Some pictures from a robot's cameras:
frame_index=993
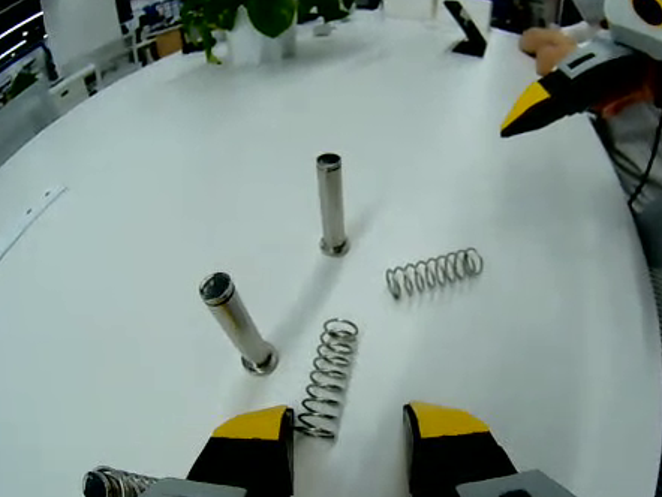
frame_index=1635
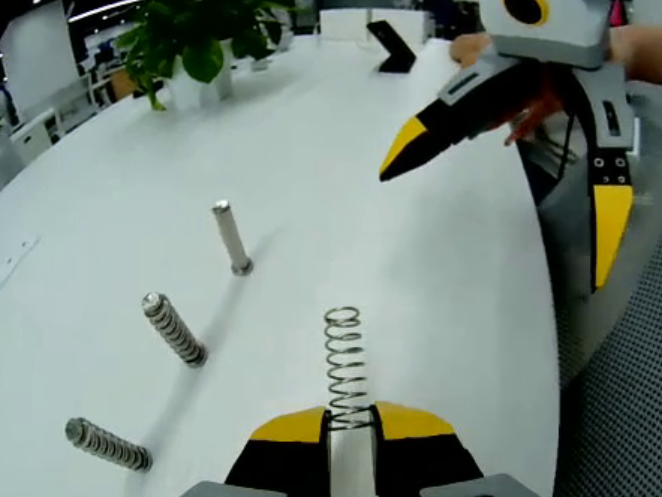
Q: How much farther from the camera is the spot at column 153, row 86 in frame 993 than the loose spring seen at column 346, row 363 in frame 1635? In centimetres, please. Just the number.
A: 37.2
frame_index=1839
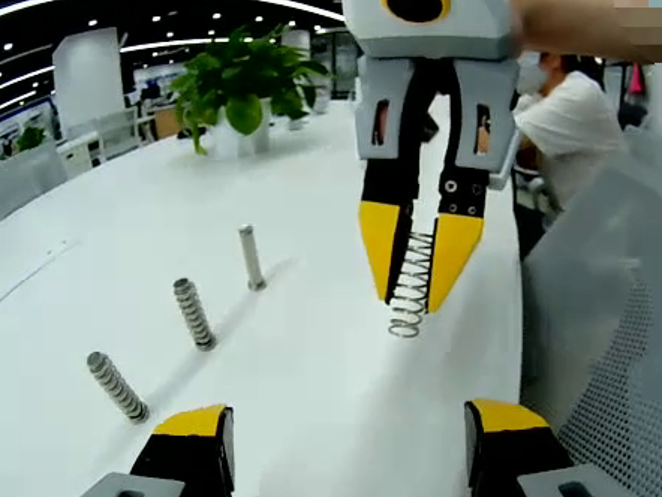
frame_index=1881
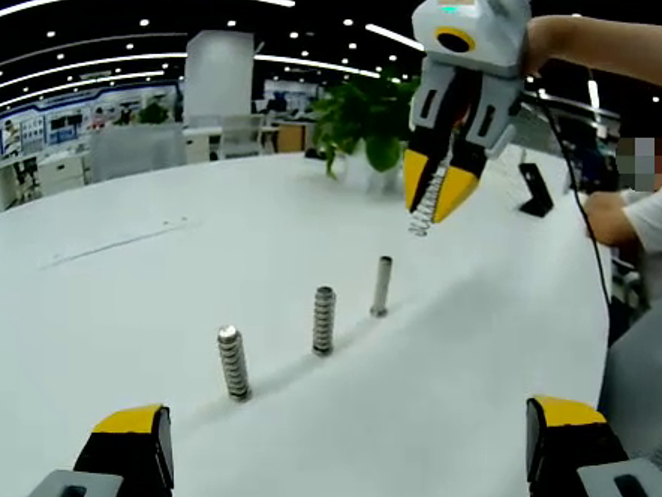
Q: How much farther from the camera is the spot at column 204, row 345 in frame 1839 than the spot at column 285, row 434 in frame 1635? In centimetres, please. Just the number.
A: 13.8
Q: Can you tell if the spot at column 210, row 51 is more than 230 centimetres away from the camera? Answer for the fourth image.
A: yep
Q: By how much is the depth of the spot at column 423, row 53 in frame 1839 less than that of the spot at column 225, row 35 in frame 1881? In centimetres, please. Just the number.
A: 420.7
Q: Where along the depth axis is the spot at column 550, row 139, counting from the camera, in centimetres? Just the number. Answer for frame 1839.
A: 58.1
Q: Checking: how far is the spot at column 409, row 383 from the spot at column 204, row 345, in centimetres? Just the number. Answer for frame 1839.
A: 15.1
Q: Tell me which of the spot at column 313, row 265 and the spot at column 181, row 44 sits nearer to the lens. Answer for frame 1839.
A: spot at column 313, row 265
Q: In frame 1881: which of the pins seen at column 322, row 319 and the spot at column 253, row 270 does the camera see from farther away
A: spot at column 253, row 270
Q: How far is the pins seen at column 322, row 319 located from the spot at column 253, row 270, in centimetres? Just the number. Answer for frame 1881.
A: 16.2
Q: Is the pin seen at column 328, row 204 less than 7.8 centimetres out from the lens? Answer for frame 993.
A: nope
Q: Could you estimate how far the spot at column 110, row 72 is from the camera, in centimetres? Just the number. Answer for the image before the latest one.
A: 358.4
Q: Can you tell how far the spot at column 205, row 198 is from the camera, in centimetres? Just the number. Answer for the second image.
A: 31.2
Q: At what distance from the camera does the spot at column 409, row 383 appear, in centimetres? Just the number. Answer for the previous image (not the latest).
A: 18.8
